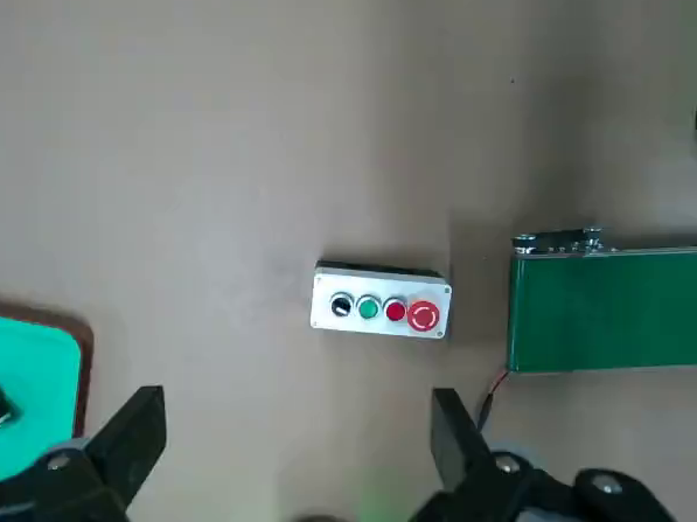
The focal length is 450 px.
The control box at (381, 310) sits 40.6 cm from the gripper's fingertips.
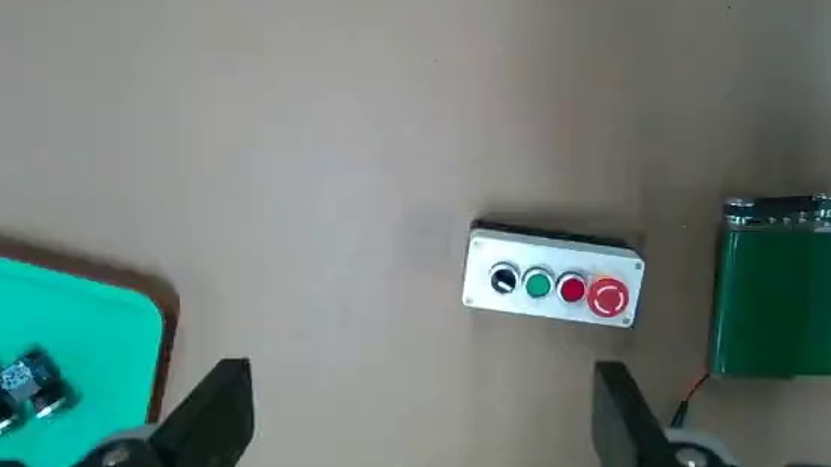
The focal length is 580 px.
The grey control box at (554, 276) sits 41.7 cm from the gripper's fingertips.
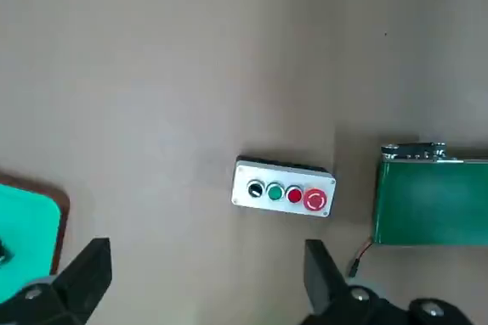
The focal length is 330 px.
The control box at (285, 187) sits 41.4 cm from the gripper's fingertips.
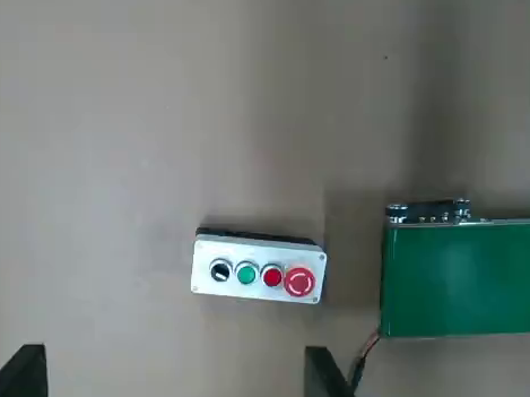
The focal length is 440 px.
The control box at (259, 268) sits 41.2 cm from the gripper's fingertips.
